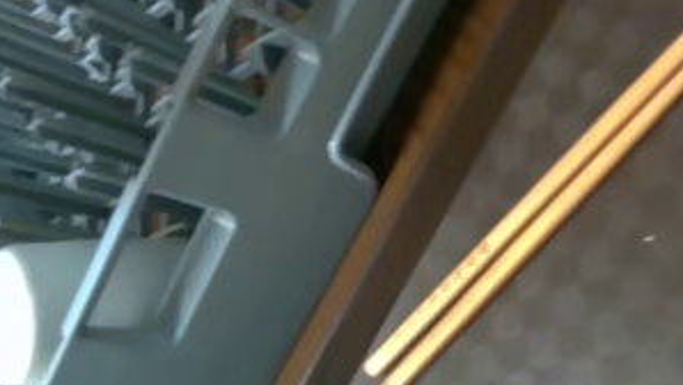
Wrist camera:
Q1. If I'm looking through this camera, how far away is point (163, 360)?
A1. 30.0 cm.

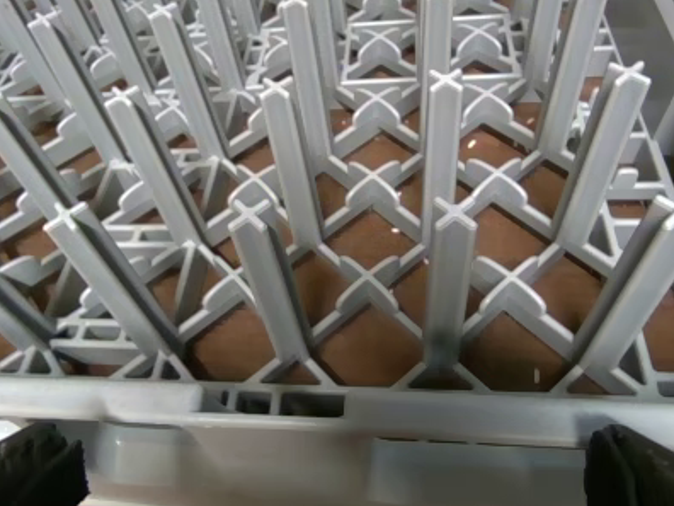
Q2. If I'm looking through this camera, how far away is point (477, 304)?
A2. 21.5 cm.

